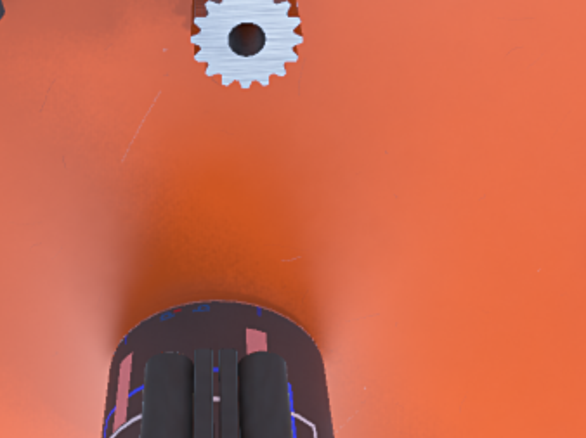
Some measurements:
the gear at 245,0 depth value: 0.188 m.
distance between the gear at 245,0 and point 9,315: 0.145 m.
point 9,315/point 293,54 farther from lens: Point 9,315.
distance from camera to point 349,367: 0.302 m.
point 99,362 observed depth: 0.291 m.
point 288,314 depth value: 0.283 m.
